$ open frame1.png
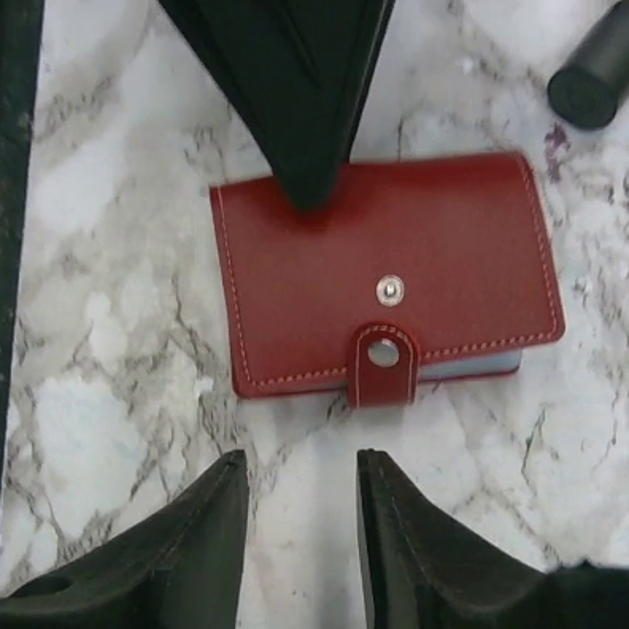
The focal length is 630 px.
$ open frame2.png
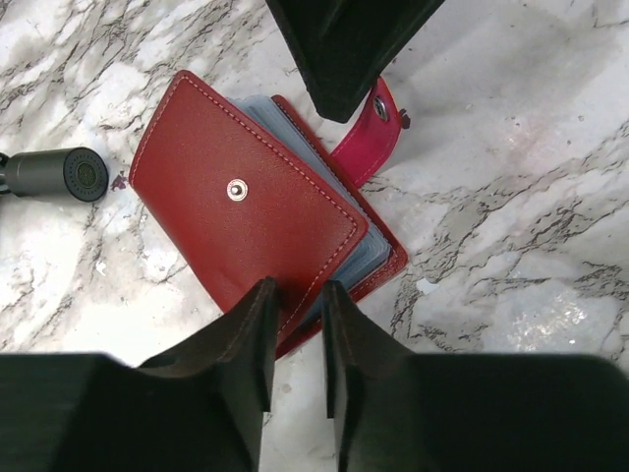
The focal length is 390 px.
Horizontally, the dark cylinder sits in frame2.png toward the left.
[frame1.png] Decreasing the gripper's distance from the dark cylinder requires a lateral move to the right.
